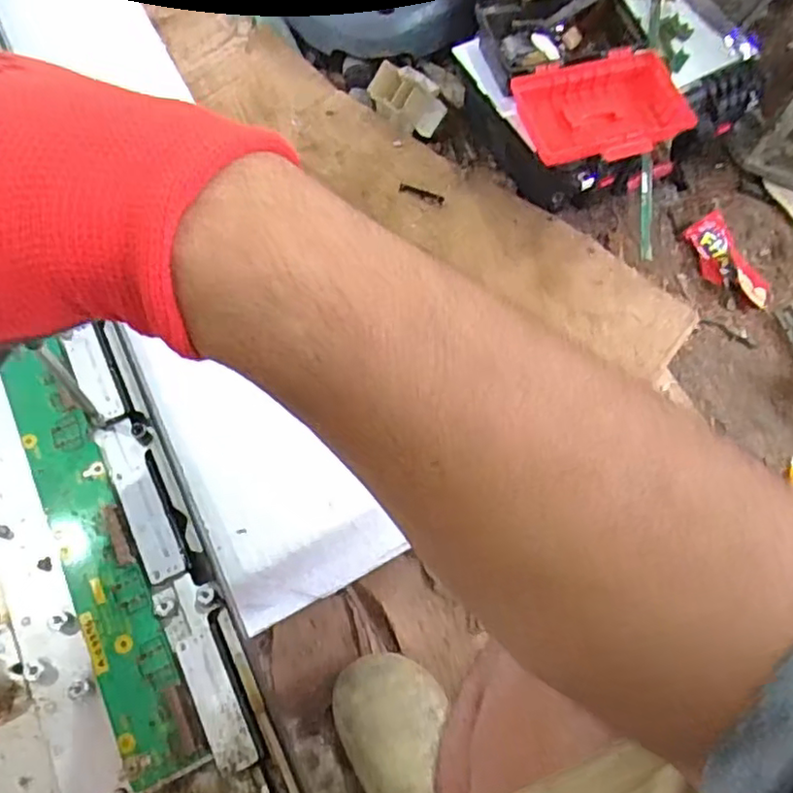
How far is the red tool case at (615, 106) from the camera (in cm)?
79.5
